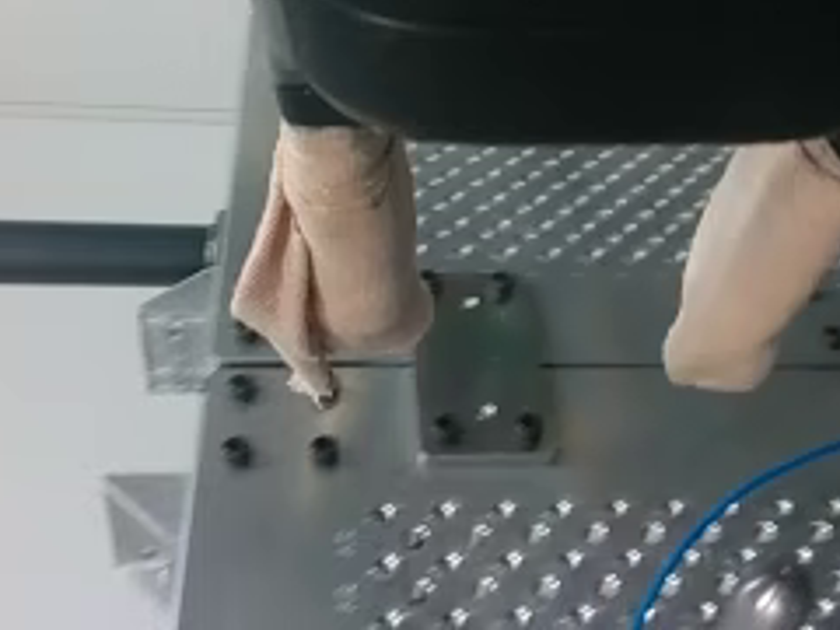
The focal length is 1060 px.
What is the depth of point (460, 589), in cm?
33.7
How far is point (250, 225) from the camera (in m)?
0.465
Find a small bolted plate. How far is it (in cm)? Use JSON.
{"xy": [484, 390], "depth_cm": 39.8}
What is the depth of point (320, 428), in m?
0.381
